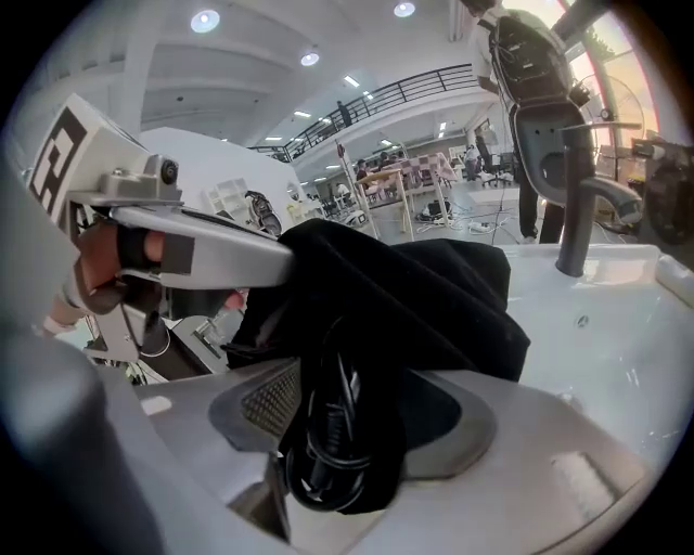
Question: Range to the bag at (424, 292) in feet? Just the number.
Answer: 0.4

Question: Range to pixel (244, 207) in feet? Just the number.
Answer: 10.0

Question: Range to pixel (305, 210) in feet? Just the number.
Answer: 14.2

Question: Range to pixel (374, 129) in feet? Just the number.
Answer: 13.8

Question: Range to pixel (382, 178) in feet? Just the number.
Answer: 4.1

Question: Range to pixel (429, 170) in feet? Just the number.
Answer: 4.2

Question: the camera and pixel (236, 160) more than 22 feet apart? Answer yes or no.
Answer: No.

